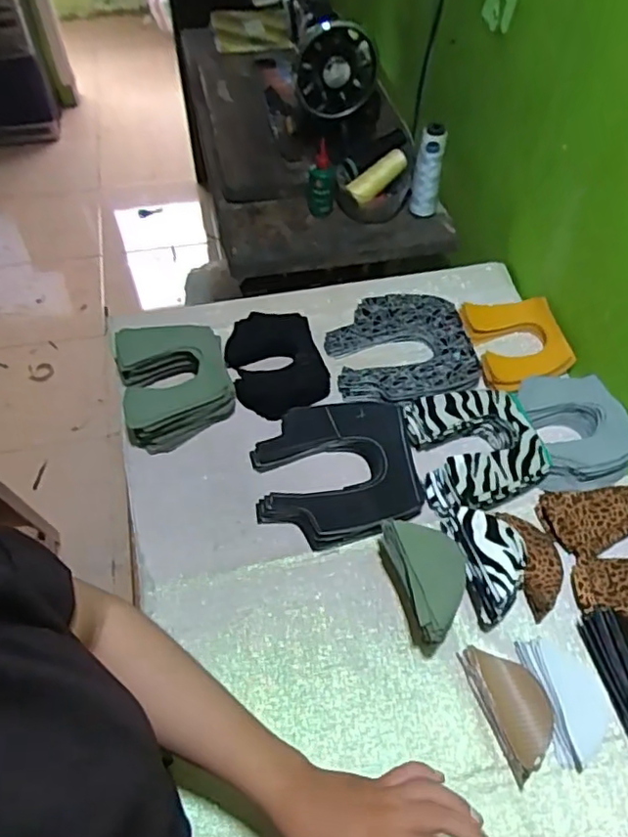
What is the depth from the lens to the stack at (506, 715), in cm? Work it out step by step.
Edge pixels: (466, 647), (529, 777)
True size across the line of sight ≈ 14.1 cm
Size in pixels = √((529 - 466)² + (777 - 647)²) = 144 px
Focal length ≈ 610 px
Distance from the camera = focal length × true size / size in pixels = 610 × 14.1 / 144 = 59.7 cm
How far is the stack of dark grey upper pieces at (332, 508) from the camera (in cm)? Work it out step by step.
Edge pixels: (252, 467), (415, 467)
True size across the line of sight ≈ 19.5 cm
Size in pixels = 415 - 252 = 163 px
Distance from the camera = focal length × true size / size in pixels = 610 × 19.5 / 163 = 73.0 cm
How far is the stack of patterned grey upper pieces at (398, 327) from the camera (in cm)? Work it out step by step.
Edge pixels: (324, 348), (474, 348)
True size across the line of sight ≈ 20.8 cm
Size in pixels = 474 - 324 = 150 px
Distance from the camera = focal length × true size / size in pixels = 610 × 20.8 / 150 = 84.6 cm
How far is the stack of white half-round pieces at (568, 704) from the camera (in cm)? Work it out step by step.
Edge pixels: (531, 639), (581, 772)
True size across the line of sight ≈ 13.9 cm
Size in pixels = √((581 - 531)² + (772 - 639)²) = 142 px
Distance from the camera = focal length × true size / size in pixels = 610 × 13.9 / 142 = 59.7 cm
